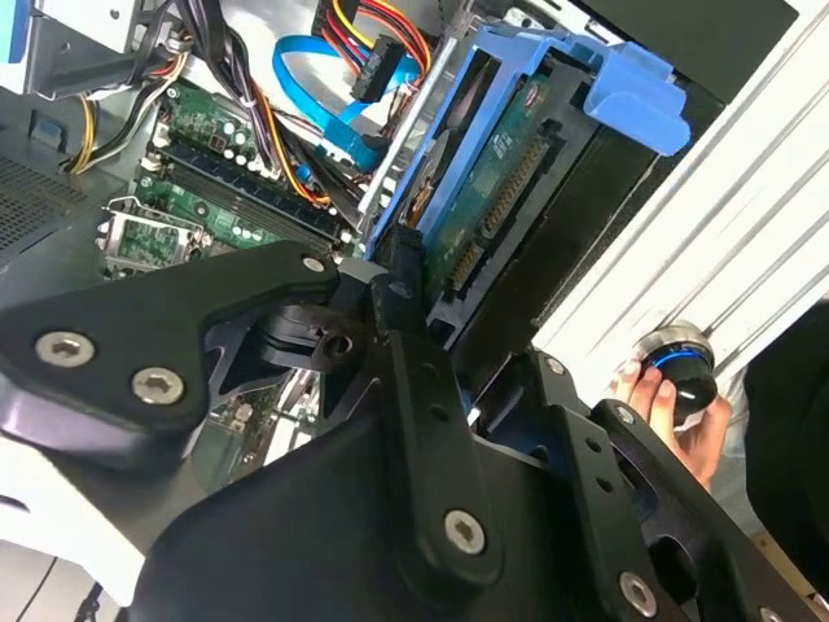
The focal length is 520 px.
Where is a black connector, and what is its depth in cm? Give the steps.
Pixel: (378, 70)
Opposite edges: (362, 101), (393, 39)
Apparent span = sqrt((393 - 362)^2 + (101 - 39)^2) = 69 px
Physical span: about 2.4 cm
Depth = focal length * physical span / apparent span = 520 * 2.4 / 69 = 18.1 cm
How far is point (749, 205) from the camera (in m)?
0.396
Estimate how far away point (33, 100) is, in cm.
36.1
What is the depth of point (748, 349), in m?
0.465
